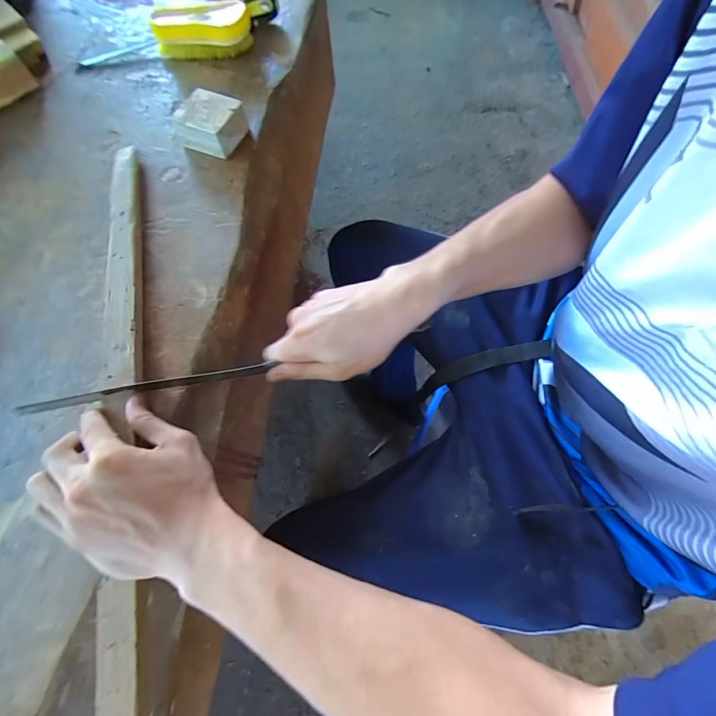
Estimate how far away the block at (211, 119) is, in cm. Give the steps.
Opposite edges: (174, 111), (246, 135)
Physical size ≈ 8.8 cm
Size in the image = √((246 − 174)² + (135 − 111)²) = 76 px
Focal length ≈ 360 px
Depth = focal length × physical size / size in the image = 360 × 8.8 / 76 = 41.7 cm
